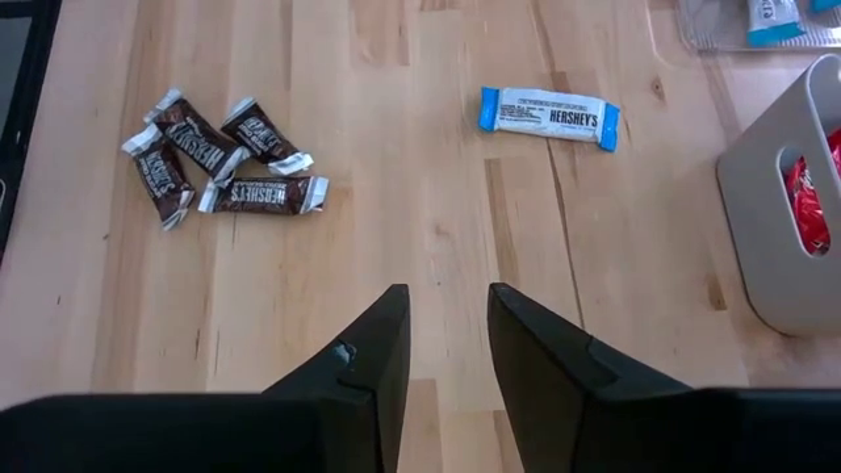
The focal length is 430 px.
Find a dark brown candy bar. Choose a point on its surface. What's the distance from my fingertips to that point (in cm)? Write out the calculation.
Where the fingertips would meet: at (459, 307), depth ≈ 10.9 cm
Dark brown candy bar: at (147, 146), depth ≈ 29.0 cm
Ahead = object depth - fingertip depth = 29.0 - 10.9 = 18.1 cm
Right of the fingertips ≈ -19.5 cm
Down from the fingertips ≈ -7.8 cm
Straight-line distance = sqrt(ahead^2 + right^2 + down^2) = sqrt(18.1^2 + (-19.5)^2 + (-7.8)^2) = 27.7 cm
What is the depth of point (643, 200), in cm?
27.3
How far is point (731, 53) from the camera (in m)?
0.304
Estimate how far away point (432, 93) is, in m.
0.302
